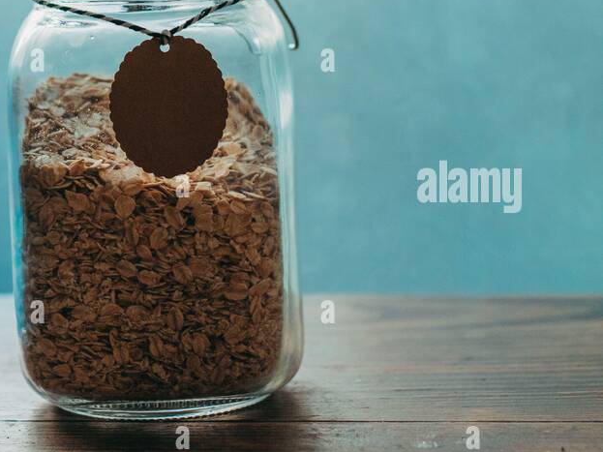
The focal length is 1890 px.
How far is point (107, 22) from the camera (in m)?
0.816
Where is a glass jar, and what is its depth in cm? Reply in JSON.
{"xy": [119, 221], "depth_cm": 78.4}
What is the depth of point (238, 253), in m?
0.790
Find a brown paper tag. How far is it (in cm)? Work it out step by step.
Location: (168, 105)
Edges: (165, 176), (172, 38)
Size in pixels = √((172 - 165)² + (176 - 38)²) = 138 px
True size ≈ 5.8 cm
Depth = focal length × true size / size in pixels = 1890 × 5.8 / 138 = 79.4 cm
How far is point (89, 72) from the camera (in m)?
0.818
